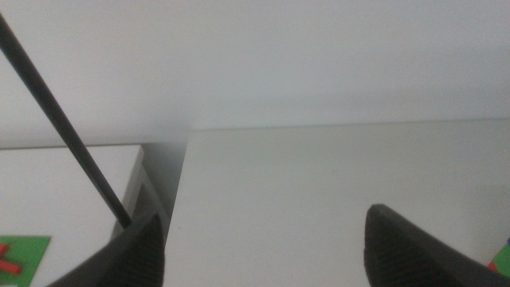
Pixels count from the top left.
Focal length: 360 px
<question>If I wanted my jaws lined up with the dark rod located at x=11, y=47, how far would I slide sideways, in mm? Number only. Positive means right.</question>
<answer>-247</answer>
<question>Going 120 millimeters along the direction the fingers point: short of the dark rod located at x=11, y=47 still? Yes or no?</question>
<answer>Yes</answer>
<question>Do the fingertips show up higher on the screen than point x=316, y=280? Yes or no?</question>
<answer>Yes</answer>
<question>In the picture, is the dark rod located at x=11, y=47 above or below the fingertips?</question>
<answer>Above</answer>
